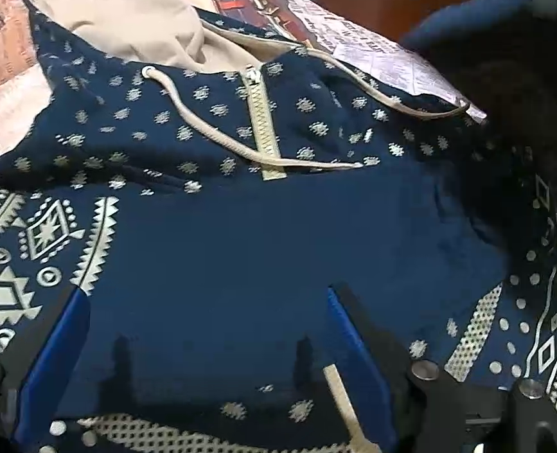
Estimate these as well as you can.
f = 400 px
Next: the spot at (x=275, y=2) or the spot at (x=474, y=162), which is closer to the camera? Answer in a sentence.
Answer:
Looking at the spot at (x=275, y=2) and the spot at (x=474, y=162), what sits nearer the lens is the spot at (x=474, y=162).
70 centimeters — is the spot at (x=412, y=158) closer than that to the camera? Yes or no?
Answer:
yes
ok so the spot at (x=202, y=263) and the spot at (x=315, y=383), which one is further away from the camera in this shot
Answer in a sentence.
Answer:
Checking the spot at (x=202, y=263) against the spot at (x=315, y=383), the farther from the camera turns out to be the spot at (x=202, y=263).
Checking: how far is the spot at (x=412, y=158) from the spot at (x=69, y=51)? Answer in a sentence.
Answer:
The 3D distance between the spot at (x=412, y=158) and the spot at (x=69, y=51) comes to 30.5 centimeters.
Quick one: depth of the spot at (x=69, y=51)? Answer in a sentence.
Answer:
The spot at (x=69, y=51) has a depth from the camera of 28.7 centimeters.
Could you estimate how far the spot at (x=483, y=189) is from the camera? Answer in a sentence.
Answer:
The spot at (x=483, y=189) lies at roughly 28.4 centimeters from the camera.
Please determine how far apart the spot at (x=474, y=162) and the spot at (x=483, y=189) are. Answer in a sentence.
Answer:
The spot at (x=483, y=189) lies at a distance from the spot at (x=474, y=162) of about 2.4 centimeters.
